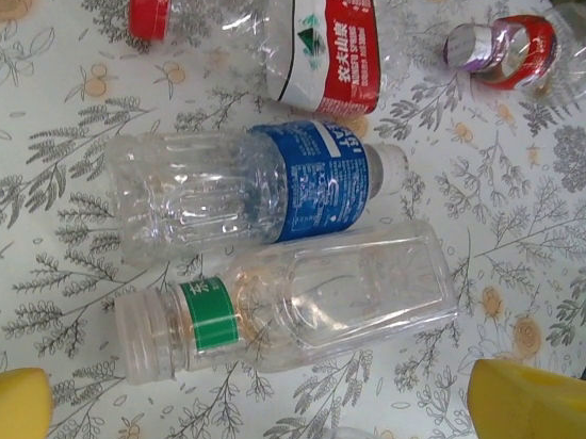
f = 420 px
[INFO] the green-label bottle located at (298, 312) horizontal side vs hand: Right
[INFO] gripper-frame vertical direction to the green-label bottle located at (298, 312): Down
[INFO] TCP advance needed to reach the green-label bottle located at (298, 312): 7.7 centimetres
